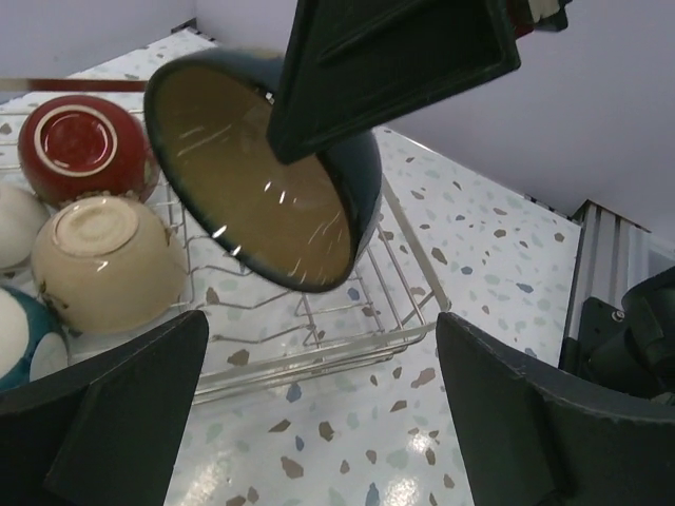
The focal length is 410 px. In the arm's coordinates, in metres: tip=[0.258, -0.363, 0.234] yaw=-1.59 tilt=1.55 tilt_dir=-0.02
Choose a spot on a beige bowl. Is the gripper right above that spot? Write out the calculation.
Beige bowl: at (109, 263)
Spot straight below the gripper: (280, 471)
Error right in the image ≈ -0.140 m
Error up in the image ≈ 0.110 m
Image right, in the arm's axes = (cos(yaw), sin(yaw)) = (cos(-1.59), sin(-1.59)) = (-0.019, -1.000)
Image up, in the arm's axes = (-sin(yaw), cos(yaw)) = (1.000, -0.019)
Move = error right · image right + error up · image up = -0.140 · (-0.019, -1.000) + 0.110 · (1.000, -0.019) = (0.113, 0.138) m
Goal = tip + move = (0.258, -0.363) + (0.113, 0.138) = (0.371, -0.225) m
Length of the move = √(0.113² + 0.138²) = 0.178 m
Lined up (within 0.02 m)? 0.178 ≥ 0.02, so no
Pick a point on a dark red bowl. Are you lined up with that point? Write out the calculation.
Dark red bowl: at (82, 147)
Spot straight below the gripper: (280, 471)
Error right in the image ≈ -0.191 m
Error up in the image ≈ 0.208 m
Image right, in the arm's axes = (cos(yaw), sin(yaw)) = (cos(-1.59), sin(-1.59)) = (-0.019, -1.000)
Image up, in the arm's axes = (-sin(yaw), cos(yaw)) = (1.000, -0.019)
Move = error right · image right + error up · image up = -0.191 · (-0.019, -1.000) + 0.208 · (1.000, -0.019) = (0.212, 0.187) m
Goal = tip + move = (0.258, -0.363) + (0.212, 0.187) = (0.470, -0.176) m
Length of the move = √(0.212² + 0.187²) = 0.283 m
Lined up (within 0.02 m)? 0.283 ≥ 0.02, so no
